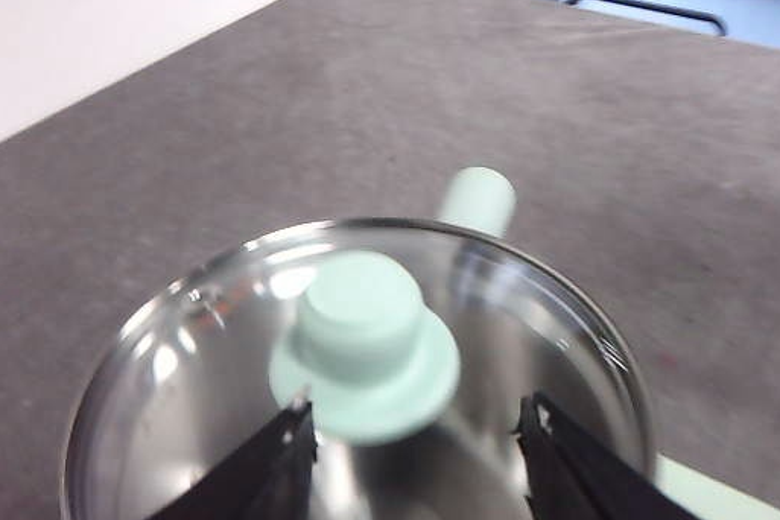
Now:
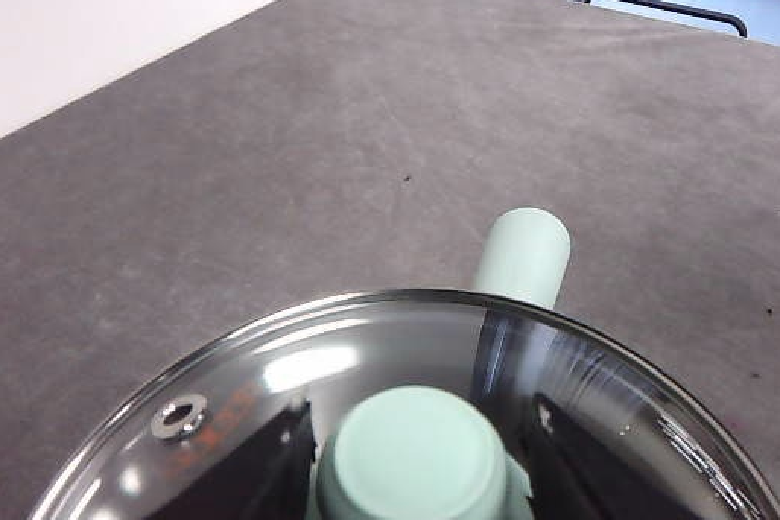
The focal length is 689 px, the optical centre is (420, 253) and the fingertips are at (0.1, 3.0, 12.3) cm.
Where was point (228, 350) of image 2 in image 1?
[236, 261]
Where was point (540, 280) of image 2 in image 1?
[487, 223]
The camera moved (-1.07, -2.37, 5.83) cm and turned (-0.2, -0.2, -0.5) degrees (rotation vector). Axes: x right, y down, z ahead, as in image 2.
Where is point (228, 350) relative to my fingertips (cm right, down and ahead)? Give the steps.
Match in image 1: (236, 261)
Lens distortion: small
Without the rotation = (236, 261) rotated by (0.2, 0.2, 0.5) degrees = (239, 257)
Parallax in y = 257 - 350 = -93 px
Pixels from centre = 257 - 253 = 4 px
Depth = (focal length * move down - pixels from centre * move ahead) / parallax = (689 * (-2.37) - 4 * 5.83) / (-93) = (-1632.93 - 23.32) / (-93) = -1656.25 / (-93) = 17.8 cm
Right of the camera = (x - centre x) * depth / focal length = (228 - 420) * 17.8 / 689 = -5.0 cm
Down from the camera = (y - centre y) * depth / focal length = (350 - 253) * 17.8 / 689 = 2.5 cm
Offset = (right, down, depth) - fingertips = (-5.0, 2.5, 17.8) - (0.1, 3.0, 12.3) = (-5.1, -0.5, 5.5) cm
Would the fingertips close on that exact spot? no
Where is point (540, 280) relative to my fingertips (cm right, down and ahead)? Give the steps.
Match in image 1: (487, 223)
Lens distortion: small
Without the rotation = (487, 223) rotated by (0.2, 0.2, 0.5) degrees = (490, 221)
Parallax in y = 221 - 280 = -59 px
Pixels from centre = 221 - 253 = -32 px
Depth = (focal length * move down - pixels from centre * move ahead) / parallax = (689 * (-2.37) - (-32) * 5.83) / (-59) = (-1632.93 - (-186.56)) / (-59) = -1446.37 / (-59) = 24.5 cm
Right of the camera = (x - centre x) * depth / focal length = (540 - 420) * 24.5 / 689 = 4.3 cm
Down from the camera = (y - centre y) * depth / focal length = (280 - 253) * 24.5 / 689 = 1.0 cm
Offset = (right, down, depth) - fingertips = (4.3, 1.0, 24.5) - (0.1, 3.0, 12.3) = (4.2, -2.0, 12.2) cm
Would the fingertips close on that exact spot? no
